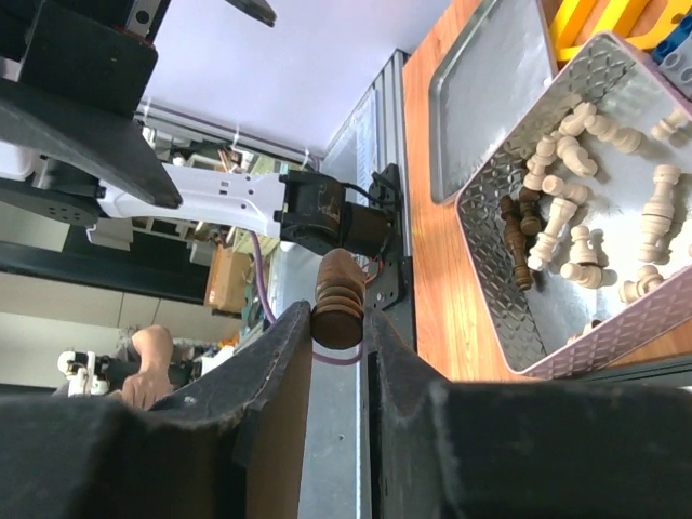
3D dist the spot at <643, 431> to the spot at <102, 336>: 509.0 cm
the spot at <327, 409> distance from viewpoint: 66.2 cm
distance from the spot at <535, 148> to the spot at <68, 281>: 443.0 cm
